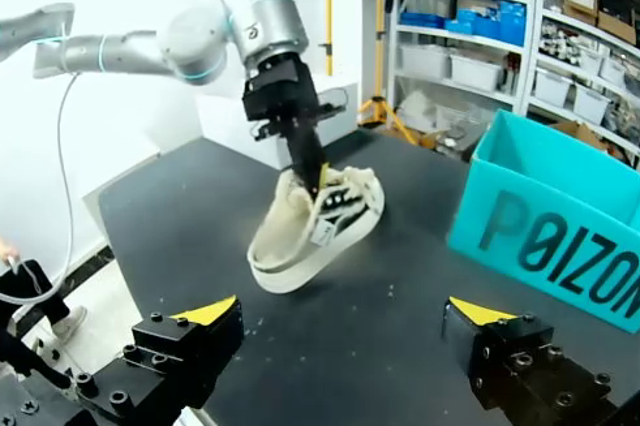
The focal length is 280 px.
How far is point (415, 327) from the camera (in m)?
0.298
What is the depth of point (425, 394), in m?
0.232
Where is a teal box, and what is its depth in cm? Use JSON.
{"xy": [559, 216], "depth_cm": 26.0}
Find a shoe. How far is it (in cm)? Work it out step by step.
Position in the image: (301, 233)
Edge pixels: (279, 181), (337, 254)
Apparent size = √((337 - 279)² + (254 - 181)²) = 93 px
Real size ≈ 12.7 cm
Depth = focal length × real size / apparent size = 280 × 12.7 / 93 = 38.2 cm
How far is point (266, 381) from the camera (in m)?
0.245
